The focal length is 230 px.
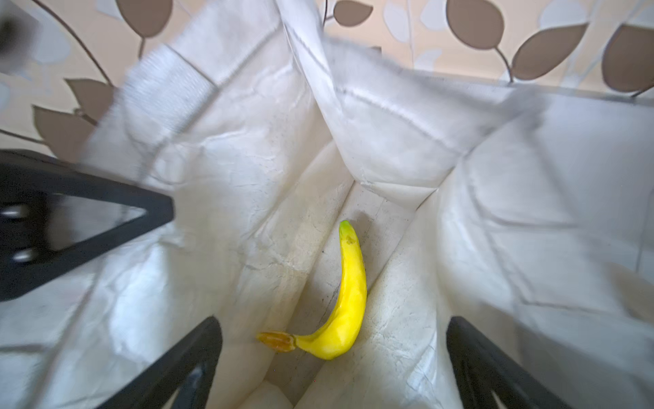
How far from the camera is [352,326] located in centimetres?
25.9

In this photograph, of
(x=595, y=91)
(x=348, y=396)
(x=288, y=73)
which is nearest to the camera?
(x=288, y=73)

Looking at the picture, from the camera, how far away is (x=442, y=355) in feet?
0.742

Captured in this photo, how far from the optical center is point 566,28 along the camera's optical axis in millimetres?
319

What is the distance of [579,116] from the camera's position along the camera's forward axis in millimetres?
333

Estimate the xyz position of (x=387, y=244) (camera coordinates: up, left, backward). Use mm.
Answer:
(-54, -90, -334)

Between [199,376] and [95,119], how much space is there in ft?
1.687

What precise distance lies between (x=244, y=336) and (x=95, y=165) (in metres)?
0.200

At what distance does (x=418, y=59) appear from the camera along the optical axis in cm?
48.7

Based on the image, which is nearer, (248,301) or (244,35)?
(244,35)

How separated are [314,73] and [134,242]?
15.6 cm

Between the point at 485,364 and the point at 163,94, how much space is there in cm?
19.2

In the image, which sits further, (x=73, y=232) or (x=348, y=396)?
(x=348, y=396)

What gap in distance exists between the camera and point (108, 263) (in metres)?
0.153

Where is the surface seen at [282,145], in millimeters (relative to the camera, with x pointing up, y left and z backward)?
(47, 37, -195)

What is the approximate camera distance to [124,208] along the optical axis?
0.151 m

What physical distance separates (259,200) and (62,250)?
0.416 feet

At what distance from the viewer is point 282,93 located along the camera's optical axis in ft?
0.536

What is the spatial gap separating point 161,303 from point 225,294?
6.6 centimetres

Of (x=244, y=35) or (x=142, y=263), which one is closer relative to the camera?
(x=244, y=35)

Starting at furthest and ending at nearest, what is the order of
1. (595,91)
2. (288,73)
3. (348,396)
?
(595,91)
(348,396)
(288,73)

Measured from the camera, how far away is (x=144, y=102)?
0.134 meters

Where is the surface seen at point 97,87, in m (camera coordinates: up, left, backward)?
(0.181, 0.379, -0.390)
